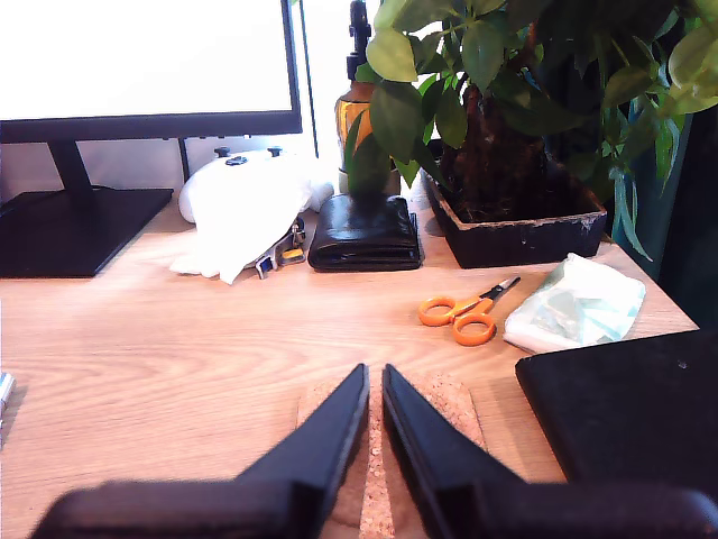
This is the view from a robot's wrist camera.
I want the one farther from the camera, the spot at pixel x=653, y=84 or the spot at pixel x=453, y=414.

the spot at pixel x=653, y=84

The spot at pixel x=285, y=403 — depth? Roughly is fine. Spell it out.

three hundred one millimetres

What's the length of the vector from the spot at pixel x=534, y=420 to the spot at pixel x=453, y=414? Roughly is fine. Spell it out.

forty-four millimetres

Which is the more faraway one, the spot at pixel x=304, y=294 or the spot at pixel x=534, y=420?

the spot at pixel x=304, y=294

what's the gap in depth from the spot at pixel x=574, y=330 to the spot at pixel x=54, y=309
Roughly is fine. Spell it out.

eighty-five millimetres

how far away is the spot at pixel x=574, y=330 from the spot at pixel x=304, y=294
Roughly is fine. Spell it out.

one hundred ninety-five millimetres

